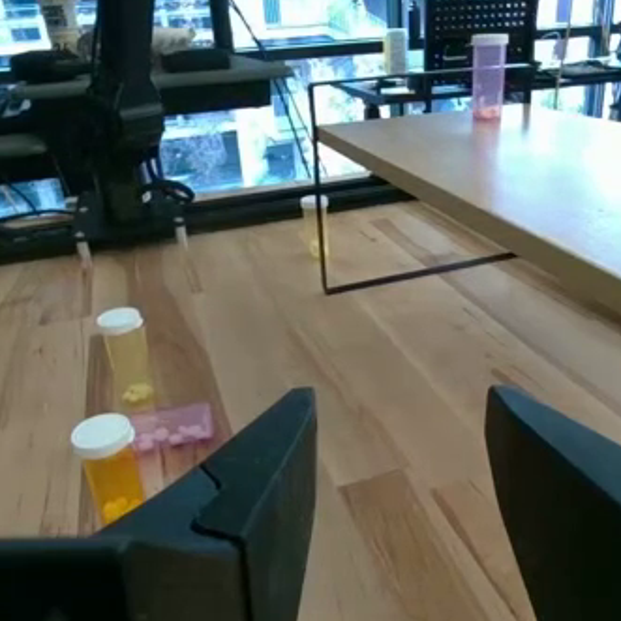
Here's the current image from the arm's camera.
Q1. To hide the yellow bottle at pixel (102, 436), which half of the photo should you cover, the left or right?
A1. left

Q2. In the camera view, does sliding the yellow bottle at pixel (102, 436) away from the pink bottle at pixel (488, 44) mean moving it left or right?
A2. left

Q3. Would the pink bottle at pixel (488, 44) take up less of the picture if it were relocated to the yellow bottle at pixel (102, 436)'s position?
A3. no

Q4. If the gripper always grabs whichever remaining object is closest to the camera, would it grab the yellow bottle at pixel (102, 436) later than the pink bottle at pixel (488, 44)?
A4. no

